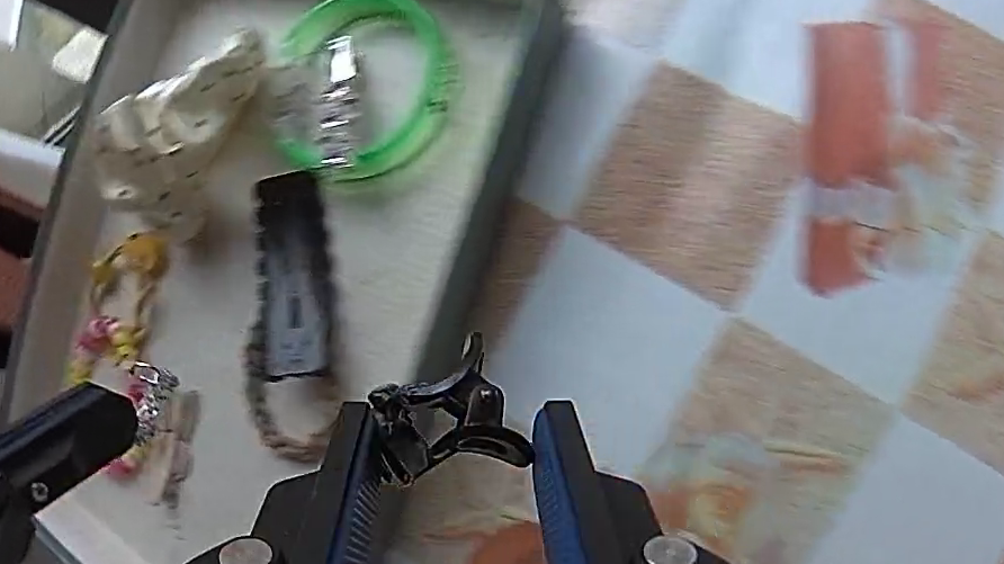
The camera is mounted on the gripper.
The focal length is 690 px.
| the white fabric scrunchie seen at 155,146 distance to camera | 23.5 centimetres |
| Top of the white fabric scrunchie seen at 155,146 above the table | 6.9 centimetres |
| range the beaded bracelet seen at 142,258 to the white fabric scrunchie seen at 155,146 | 8.0 centimetres |
